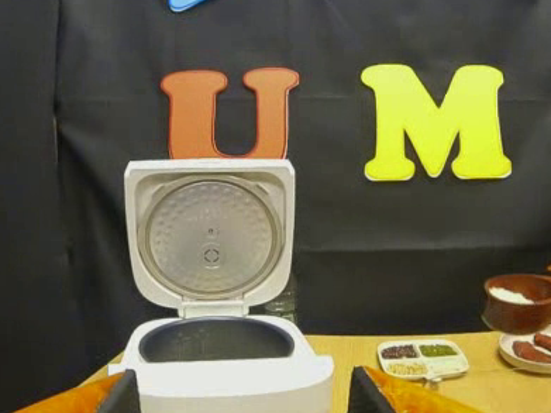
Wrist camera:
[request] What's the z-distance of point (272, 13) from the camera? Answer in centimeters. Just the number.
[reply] 92.7
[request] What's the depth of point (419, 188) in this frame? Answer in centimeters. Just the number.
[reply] 92.9
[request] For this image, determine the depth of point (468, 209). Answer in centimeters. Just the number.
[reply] 91.6
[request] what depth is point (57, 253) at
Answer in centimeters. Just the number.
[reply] 92.4
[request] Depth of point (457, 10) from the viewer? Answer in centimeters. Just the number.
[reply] 88.3
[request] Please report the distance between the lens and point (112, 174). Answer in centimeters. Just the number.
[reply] 95.3
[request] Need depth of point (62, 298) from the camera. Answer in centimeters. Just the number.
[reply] 92.8
